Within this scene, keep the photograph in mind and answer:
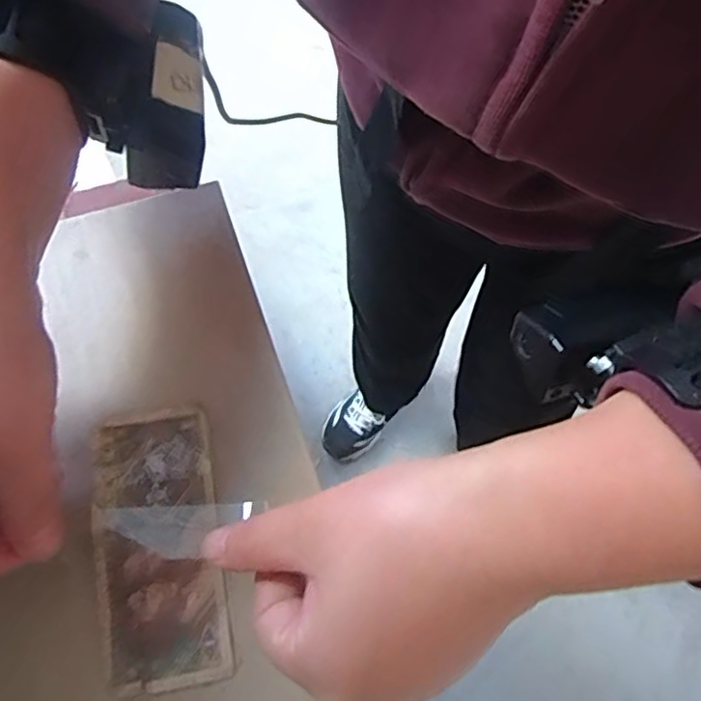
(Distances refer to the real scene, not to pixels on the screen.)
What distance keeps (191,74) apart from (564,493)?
0.678 feet

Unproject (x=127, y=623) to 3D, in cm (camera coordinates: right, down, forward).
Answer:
(-9.0, 11.0, 24.8)

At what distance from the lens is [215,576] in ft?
0.843

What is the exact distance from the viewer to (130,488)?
0.874 feet

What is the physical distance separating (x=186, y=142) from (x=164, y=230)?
8.9 centimetres

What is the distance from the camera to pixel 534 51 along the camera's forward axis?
16.7 centimetres

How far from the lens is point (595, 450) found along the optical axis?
176 mm

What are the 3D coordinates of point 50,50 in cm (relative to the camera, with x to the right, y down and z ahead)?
(-10.1, -10.1, 20.4)

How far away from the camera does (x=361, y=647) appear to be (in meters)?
0.182

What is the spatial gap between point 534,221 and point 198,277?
18.9cm

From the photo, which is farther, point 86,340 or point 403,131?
point 403,131

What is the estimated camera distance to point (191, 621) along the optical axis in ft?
0.822

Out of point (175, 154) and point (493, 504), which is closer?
point (493, 504)

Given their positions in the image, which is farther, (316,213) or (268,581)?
(316,213)

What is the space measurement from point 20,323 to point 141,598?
0.124 meters

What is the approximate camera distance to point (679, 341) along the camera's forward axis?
0.186 m

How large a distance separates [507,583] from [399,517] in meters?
0.036

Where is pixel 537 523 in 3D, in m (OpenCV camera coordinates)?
(0.051, 0.048, 0.171)

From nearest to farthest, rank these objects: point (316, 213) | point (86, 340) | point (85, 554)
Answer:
point (85, 554), point (86, 340), point (316, 213)

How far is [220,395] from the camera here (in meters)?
0.288

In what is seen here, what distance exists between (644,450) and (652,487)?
0.034 feet

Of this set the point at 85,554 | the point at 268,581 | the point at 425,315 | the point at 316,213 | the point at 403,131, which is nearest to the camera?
the point at 268,581

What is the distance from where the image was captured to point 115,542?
25.7 centimetres
